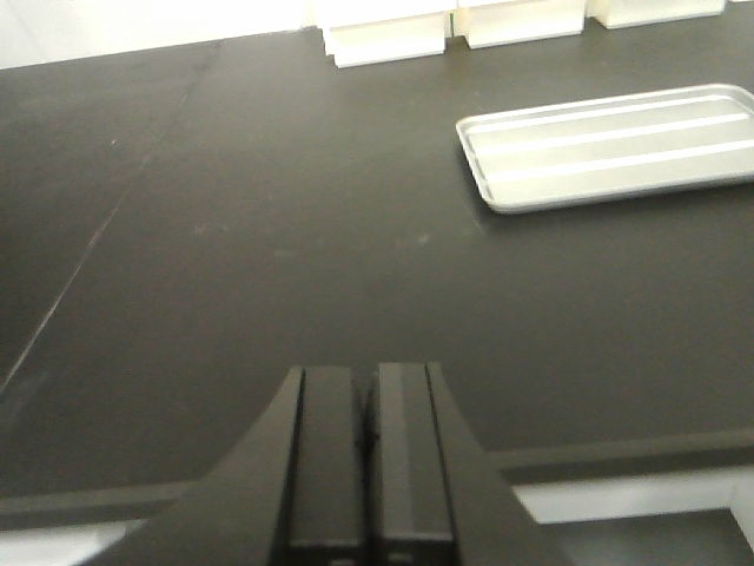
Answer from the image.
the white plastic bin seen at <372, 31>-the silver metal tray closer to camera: silver metal tray
